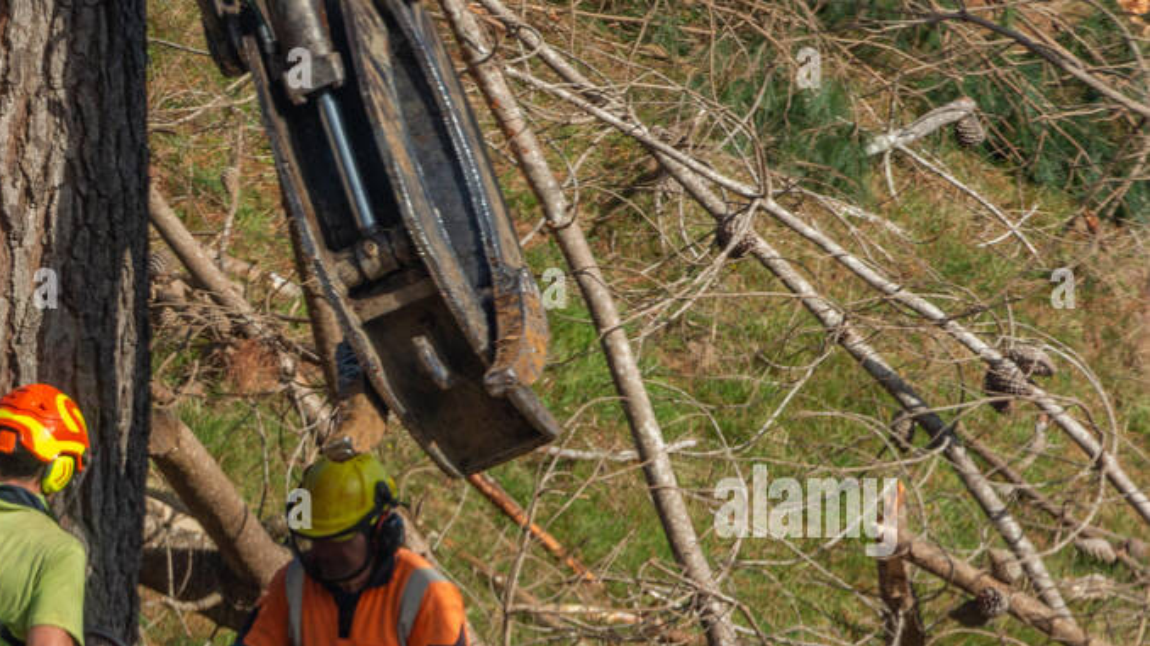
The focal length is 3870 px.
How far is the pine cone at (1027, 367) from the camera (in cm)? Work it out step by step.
Edge pixels: (987, 402), (1046, 354)
True size ≈ 29.4 cm
Apparent size = √((1046 - 987)² + (402 - 354)²) = 76 px
Depth = focal length · true size / apparent size = 3870 · 29.4 / 76 = 1497.1 cm
